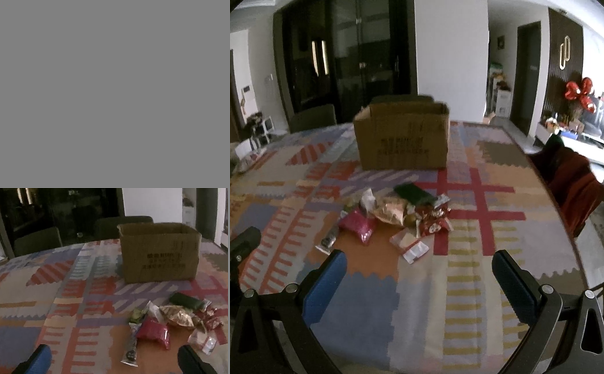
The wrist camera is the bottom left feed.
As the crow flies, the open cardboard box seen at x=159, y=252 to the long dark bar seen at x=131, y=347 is 261 mm.
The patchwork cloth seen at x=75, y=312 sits 401 mm from the camera.
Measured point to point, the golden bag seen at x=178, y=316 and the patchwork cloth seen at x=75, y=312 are 258 mm apart.
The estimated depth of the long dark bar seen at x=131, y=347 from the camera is 279 mm.
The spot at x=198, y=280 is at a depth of 461 mm.
